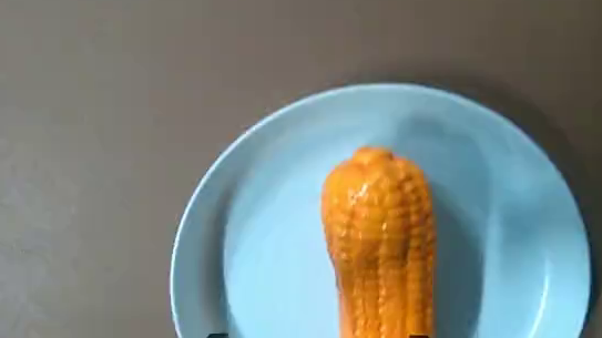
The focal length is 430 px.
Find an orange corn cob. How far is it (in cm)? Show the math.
Location: (378, 262)
Edges: (338, 296), (433, 283)
Size in pixels = √((433 − 338)² + (296 − 283)²) = 96 px
Physical size ≈ 3.7 cm
Distance from the camera = focal length × physical size / size in pixels = 430 × 3.7 / 96 = 16.6 cm
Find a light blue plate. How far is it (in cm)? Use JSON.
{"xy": [266, 262], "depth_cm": 20.3}
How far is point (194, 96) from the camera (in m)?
0.189
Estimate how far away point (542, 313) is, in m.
0.204
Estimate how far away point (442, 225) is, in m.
0.198
